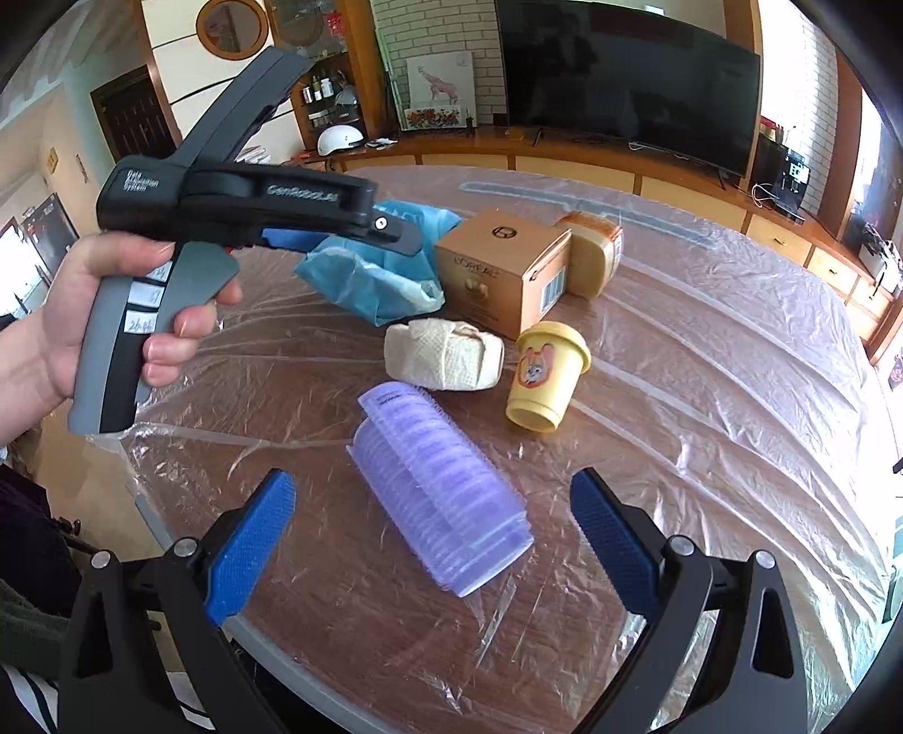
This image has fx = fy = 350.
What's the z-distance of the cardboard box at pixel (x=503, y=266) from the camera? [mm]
Close to 158 mm.
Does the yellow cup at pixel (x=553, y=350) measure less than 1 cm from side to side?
No.
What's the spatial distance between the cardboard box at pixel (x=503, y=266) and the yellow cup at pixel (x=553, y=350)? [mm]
Just about 48 mm.
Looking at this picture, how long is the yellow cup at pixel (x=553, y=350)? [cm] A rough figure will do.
About 5 cm.
